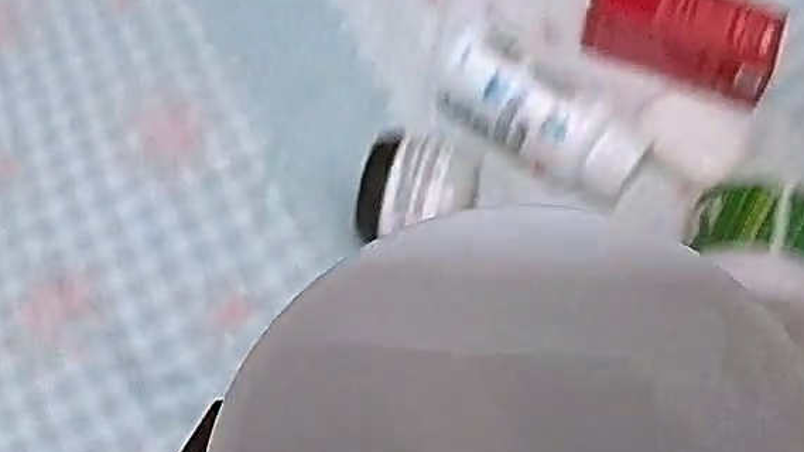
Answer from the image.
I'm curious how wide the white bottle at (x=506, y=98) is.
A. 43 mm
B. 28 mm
A
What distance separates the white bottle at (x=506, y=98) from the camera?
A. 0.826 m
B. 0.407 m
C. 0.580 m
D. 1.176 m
B
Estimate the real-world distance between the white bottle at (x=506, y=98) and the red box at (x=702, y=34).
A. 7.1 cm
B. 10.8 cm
B
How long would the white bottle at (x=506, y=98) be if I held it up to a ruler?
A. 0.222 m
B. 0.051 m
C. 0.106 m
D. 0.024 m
C
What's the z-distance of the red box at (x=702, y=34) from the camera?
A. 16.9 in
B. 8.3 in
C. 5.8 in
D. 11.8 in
A
